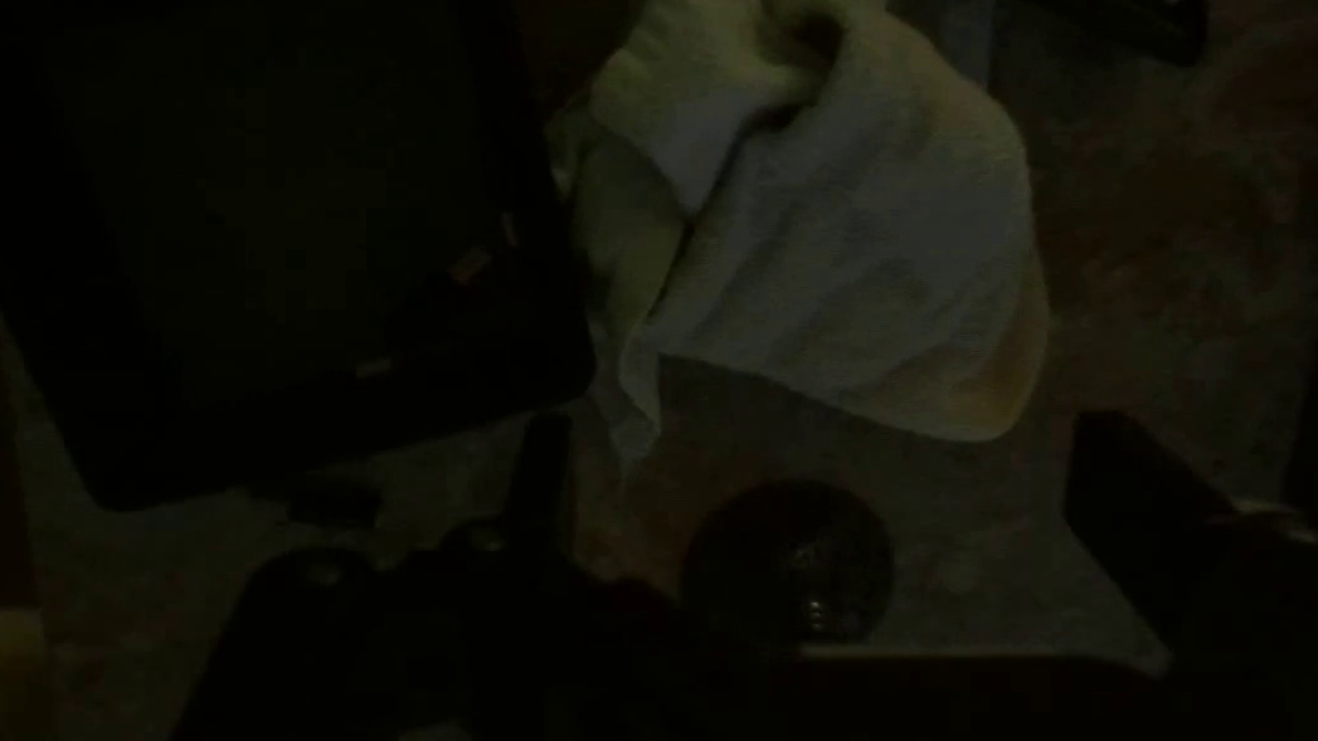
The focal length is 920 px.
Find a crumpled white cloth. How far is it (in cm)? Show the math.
Position in the image: (837, 219)
Endpoints: (573, 223), (1026, 160)
Size in the image = √((1026 − 573)² + (223 − 160)²) = 457 px
True size ≈ 15.0 cm
Distance from the camera = focal length × true size / size in the image = 920 × 15.0 / 457 = 30.2 cm
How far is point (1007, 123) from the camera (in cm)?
29.7
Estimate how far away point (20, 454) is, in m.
0.351
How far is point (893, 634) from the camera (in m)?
0.416
